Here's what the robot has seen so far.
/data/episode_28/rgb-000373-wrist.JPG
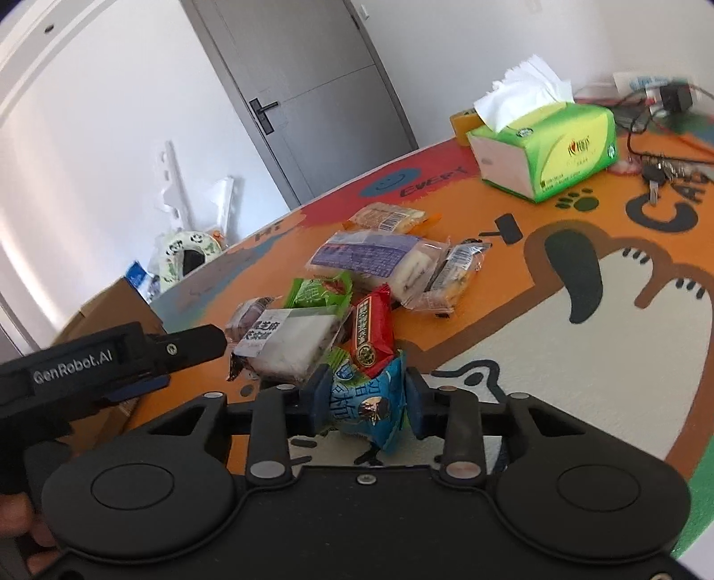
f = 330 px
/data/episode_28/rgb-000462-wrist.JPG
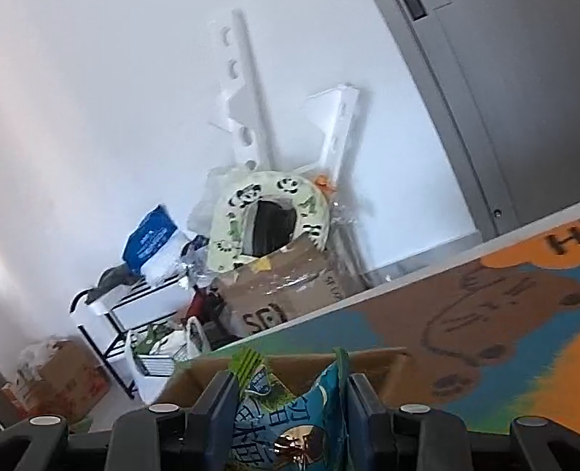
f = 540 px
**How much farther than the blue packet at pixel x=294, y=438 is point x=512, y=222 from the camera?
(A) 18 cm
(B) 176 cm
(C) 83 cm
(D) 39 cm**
(B) 176 cm

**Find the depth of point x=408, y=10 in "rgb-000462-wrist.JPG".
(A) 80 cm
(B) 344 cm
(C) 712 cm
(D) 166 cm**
(D) 166 cm

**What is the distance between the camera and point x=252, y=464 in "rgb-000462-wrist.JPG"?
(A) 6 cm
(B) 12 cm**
(B) 12 cm

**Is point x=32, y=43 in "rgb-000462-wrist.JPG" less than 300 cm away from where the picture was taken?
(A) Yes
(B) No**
(A) Yes

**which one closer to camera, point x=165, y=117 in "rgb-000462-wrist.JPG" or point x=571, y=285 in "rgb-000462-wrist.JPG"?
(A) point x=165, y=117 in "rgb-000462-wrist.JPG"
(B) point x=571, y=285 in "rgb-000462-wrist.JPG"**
(B) point x=571, y=285 in "rgb-000462-wrist.JPG"

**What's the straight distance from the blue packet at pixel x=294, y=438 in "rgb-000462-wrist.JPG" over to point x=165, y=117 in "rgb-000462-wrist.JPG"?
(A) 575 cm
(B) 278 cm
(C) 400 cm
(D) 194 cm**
(D) 194 cm

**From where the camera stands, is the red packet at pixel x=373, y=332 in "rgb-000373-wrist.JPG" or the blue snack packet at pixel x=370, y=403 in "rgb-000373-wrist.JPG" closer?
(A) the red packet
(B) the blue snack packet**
(B) the blue snack packet

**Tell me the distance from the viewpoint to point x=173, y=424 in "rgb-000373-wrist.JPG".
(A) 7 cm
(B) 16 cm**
(A) 7 cm

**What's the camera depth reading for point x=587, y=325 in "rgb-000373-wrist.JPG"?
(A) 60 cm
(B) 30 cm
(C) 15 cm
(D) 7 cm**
(C) 15 cm

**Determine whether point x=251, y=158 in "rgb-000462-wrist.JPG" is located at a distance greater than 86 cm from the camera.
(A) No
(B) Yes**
(B) Yes

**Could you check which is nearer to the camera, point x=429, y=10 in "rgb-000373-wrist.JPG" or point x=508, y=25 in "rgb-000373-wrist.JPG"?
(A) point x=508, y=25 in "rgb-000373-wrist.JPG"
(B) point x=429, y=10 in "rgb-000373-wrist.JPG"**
(A) point x=508, y=25 in "rgb-000373-wrist.JPG"

